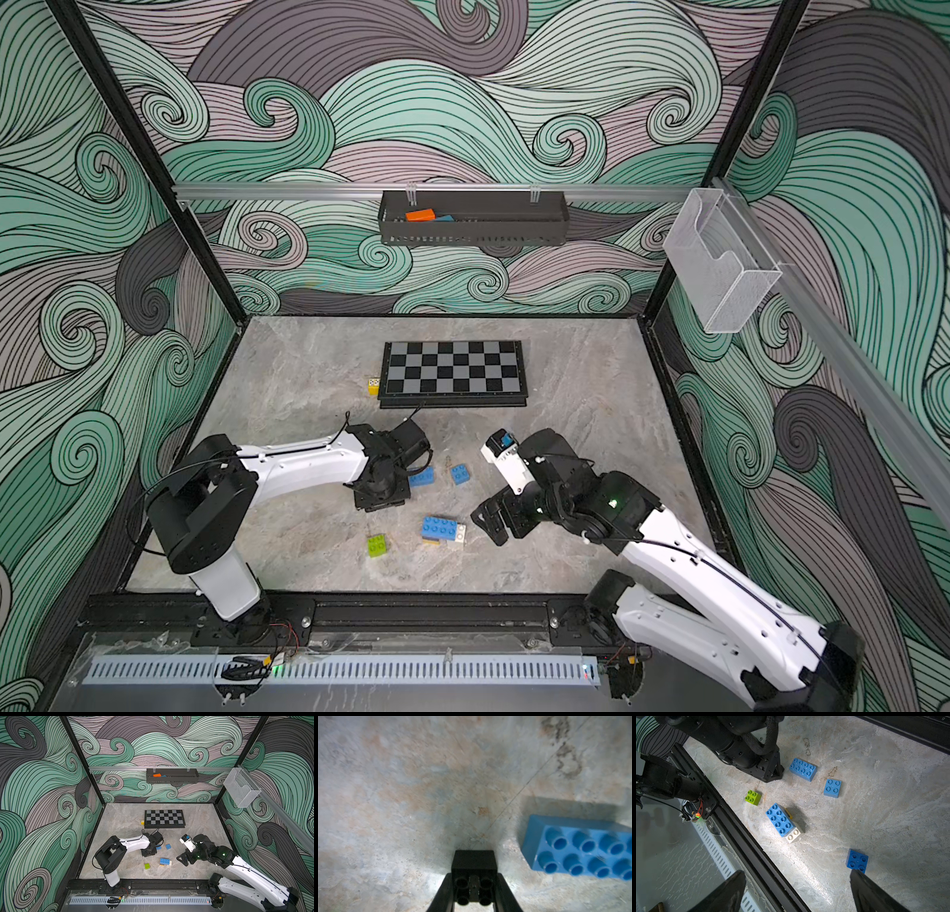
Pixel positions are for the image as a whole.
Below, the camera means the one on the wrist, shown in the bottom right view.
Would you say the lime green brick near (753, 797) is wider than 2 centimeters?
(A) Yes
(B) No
(A)
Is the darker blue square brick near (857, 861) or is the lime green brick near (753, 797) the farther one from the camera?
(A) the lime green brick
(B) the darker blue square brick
(A)
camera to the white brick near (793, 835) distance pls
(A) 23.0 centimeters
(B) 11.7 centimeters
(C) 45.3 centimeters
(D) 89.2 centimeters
(A)
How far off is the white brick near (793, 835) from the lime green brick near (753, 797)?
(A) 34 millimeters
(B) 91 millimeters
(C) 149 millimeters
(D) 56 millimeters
(C)
